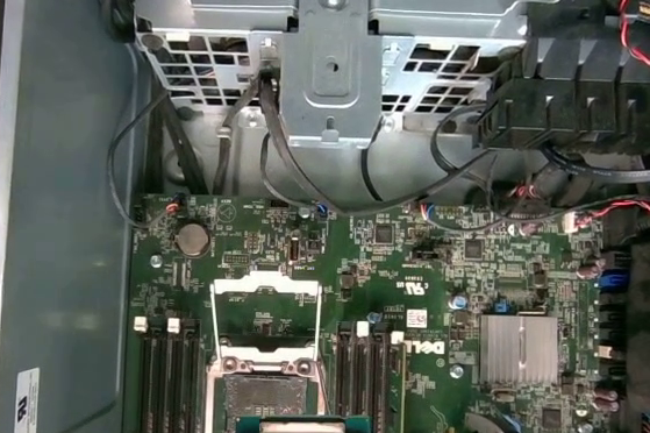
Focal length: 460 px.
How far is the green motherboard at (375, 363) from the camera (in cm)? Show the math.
True size ≈ 29.9 cm
Edge pixels: (126, 356), (596, 370)
Apparent size = √((596 − 126)² + (370 − 356)²) = 470 px
Depth = focal length × true size ÷ apparent size = 460 × 29.9 ÷ 470 = 29.3 cm
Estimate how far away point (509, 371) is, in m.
0.281
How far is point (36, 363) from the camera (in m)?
0.192
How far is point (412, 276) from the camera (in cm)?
29.6
